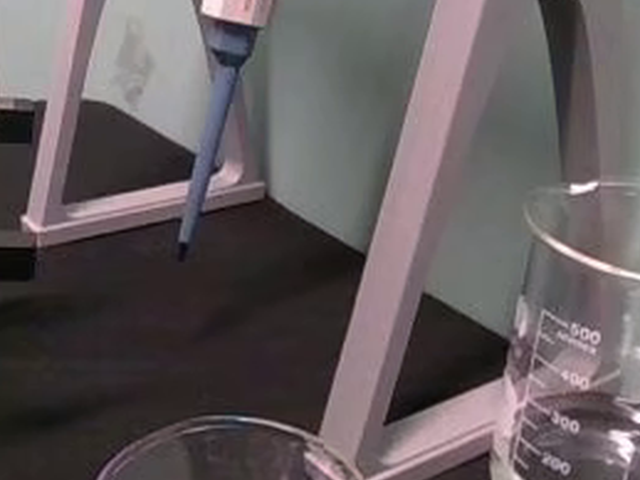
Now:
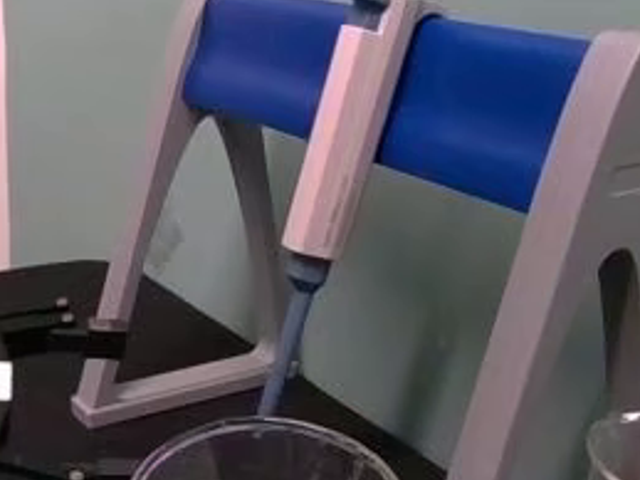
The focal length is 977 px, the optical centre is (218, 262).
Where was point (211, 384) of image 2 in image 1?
[167, 204]
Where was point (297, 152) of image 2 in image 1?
out of view
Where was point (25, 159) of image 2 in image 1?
[5, 3]
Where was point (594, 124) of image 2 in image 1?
out of view
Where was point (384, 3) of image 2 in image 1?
out of view
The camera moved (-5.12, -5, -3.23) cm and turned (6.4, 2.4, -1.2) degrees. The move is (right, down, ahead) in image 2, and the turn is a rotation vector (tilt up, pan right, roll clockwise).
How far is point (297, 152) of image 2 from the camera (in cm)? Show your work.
In image 1: out of view, so can't triangulate
Depth ≈ 67.5 cm
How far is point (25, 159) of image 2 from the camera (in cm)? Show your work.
In image 1: (5, 3)
Lens distortion: small
With the camera's turn undone = (5, 3) rotated by (-6.4, -2.4, 1.2) degrees = (-29, 110)
Shift in x = -29 − 25 = -54 px
Pixels from centre = -29 − 218 = -247 px
Depth = (focal length × move right − pixels from centre × move ahead) ÷ shift = (977 × (-5.12) − (-247) × (-3.23)) ÷ (-54) = (-5002.24 − 797.81) ÷ (-54) = -5800.05 ÷ (-54) = 107.4 cm
